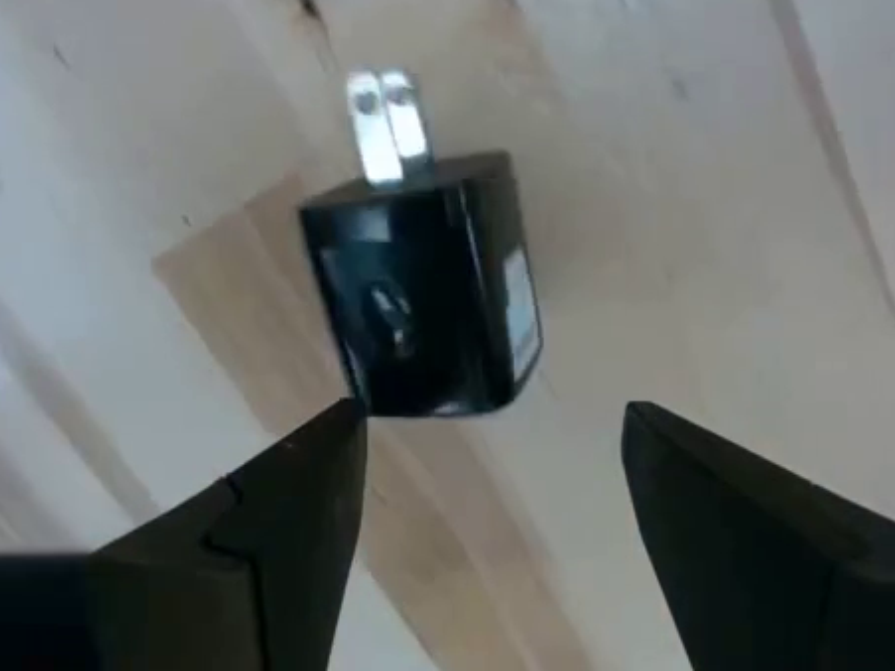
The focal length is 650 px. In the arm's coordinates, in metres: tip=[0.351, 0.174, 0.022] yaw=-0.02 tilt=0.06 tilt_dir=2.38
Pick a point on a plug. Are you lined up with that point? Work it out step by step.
Plug: at (425, 304)
Where the gripper would land: (497, 418)
Offset right in the image ≈ -0.013 m
Offset up in the image ≈ 0.021 m
Image right, in the arm's axes = (cos(yaw), sin(yaw)) = (cos(-0.02), sin(-0.02)) = (1.000, -0.020)
Image up, in the arm's axes = (-sin(yaw), cos(yaw)) = (0.020, 1.000)
Move = offset right * image right + offset up * image up = -0.013 * (1.000, -0.020) + 0.021 * (0.020, 1.000) = (-0.013, 0.021) m
Goal = tip + move = (0.351, 0.174) + (-0.013, 0.021) = (0.338, 0.195) m
Distance to move = sqrt((-0.013)^2 + 0.021^2) = 0.025 m
Lined up (within 0.02 m)? 0.025 >= 0.02, so no
